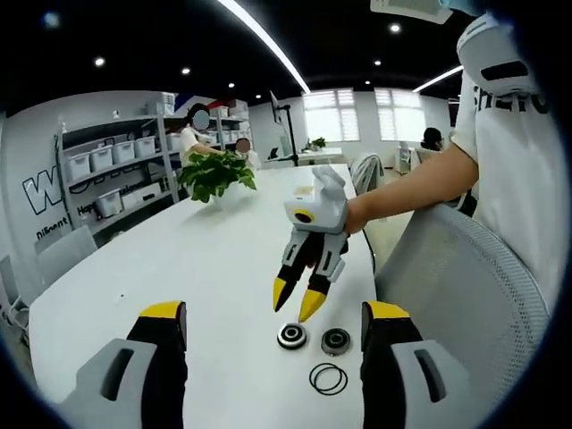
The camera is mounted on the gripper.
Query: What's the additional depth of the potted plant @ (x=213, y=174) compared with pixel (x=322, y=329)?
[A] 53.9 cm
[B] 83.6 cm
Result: A
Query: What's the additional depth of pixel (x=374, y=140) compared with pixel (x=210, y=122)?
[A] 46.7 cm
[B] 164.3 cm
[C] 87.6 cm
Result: B
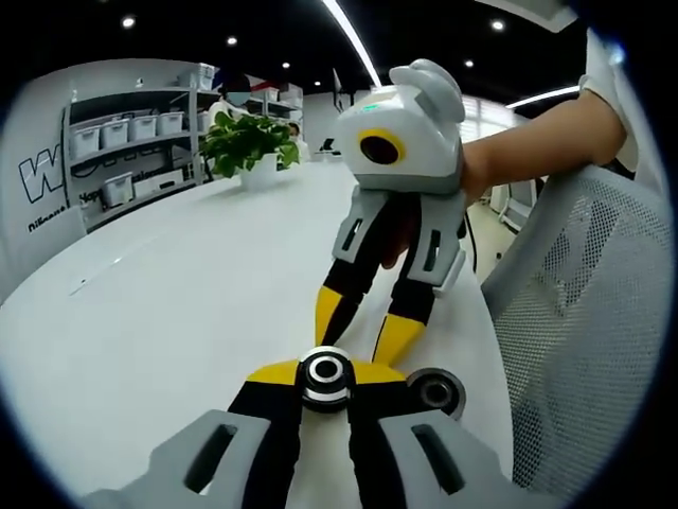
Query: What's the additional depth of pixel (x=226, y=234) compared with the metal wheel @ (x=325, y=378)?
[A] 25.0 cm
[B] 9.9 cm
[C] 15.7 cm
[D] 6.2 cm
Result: A
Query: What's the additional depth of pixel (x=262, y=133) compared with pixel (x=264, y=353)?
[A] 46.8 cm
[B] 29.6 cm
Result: A
